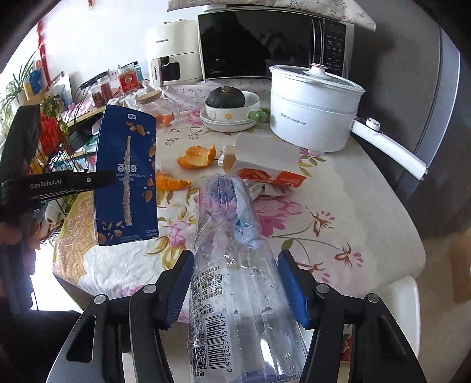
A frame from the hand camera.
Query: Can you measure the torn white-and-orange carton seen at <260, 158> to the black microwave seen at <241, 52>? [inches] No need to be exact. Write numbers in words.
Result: Sixteen inches.
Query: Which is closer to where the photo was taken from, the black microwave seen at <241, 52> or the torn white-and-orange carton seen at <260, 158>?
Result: The torn white-and-orange carton.
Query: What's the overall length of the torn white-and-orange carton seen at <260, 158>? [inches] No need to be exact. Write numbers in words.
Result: Five inches.
